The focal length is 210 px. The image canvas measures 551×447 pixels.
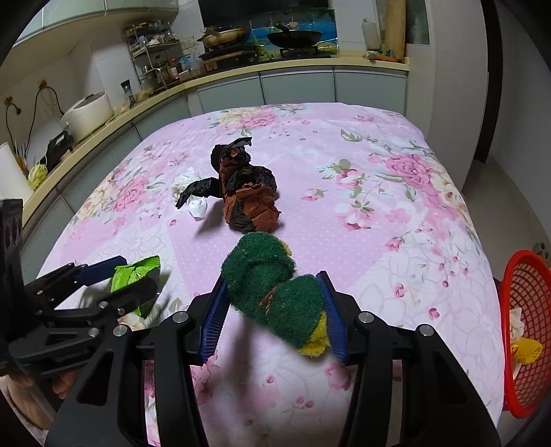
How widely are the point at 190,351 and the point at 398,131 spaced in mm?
399

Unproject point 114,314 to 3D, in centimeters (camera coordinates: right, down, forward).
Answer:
(-10.2, 5.6, 9.8)

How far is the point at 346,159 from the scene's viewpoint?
0.240 m

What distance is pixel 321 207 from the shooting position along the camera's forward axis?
19.6 centimetres

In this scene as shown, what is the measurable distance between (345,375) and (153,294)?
5.67 inches

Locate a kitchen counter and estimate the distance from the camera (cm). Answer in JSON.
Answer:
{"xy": [244, 68], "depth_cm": 82.9}

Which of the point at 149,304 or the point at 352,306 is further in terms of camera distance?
the point at 149,304

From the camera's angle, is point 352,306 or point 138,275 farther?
point 138,275

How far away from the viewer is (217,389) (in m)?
0.100

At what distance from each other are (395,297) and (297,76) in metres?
1.041

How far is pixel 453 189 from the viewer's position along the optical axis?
0.182m

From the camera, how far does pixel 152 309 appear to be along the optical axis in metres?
0.149

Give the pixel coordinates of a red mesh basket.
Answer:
(523, 330)

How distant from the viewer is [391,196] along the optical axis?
183 millimetres

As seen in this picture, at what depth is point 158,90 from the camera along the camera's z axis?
0.973 meters

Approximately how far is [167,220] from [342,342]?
0.224m

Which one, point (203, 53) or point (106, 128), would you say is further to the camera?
point (203, 53)

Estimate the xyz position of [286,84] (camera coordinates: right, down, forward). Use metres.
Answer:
(0.061, -0.693, 0.865)

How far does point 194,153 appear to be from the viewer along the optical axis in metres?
0.330
